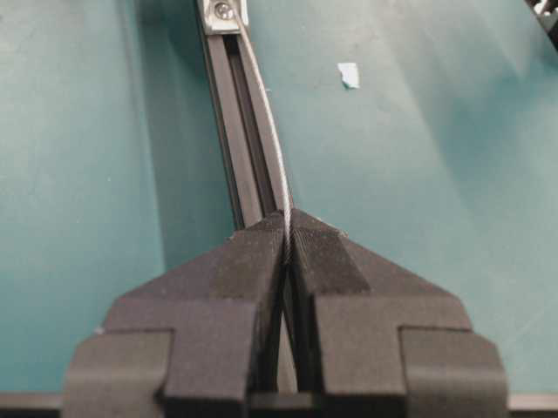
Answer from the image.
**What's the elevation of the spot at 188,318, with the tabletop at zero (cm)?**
about 14.0 cm

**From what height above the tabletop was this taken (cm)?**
about 20.1 cm

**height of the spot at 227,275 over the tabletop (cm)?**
about 12.8 cm

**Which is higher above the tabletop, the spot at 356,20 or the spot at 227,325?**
the spot at 227,325

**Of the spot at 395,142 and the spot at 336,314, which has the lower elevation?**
the spot at 395,142

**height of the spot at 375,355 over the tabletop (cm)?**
about 14.6 cm

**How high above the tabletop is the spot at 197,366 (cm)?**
about 14.3 cm

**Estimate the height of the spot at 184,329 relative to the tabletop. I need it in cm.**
about 14.1 cm

